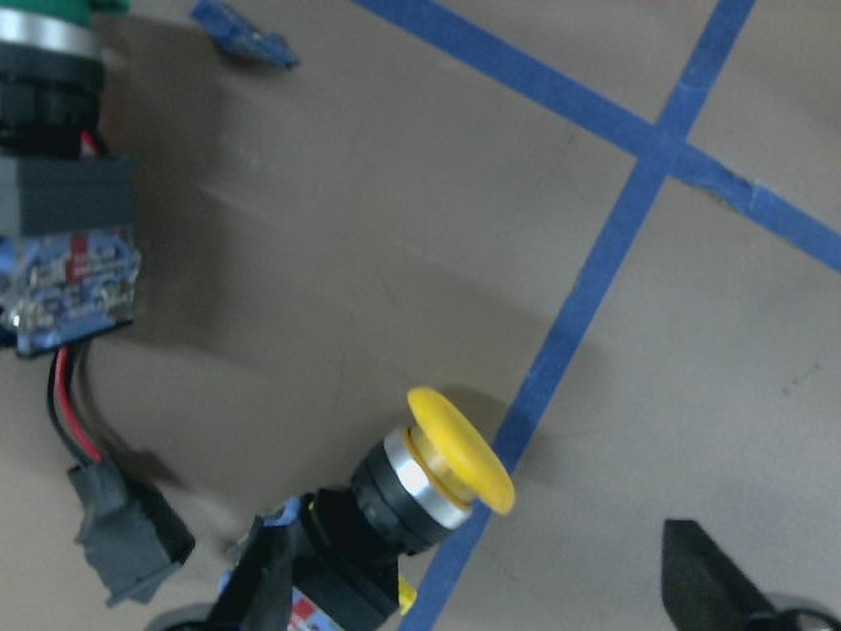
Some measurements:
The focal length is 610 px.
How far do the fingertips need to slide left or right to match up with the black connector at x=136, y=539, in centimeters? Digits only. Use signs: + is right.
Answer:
-9
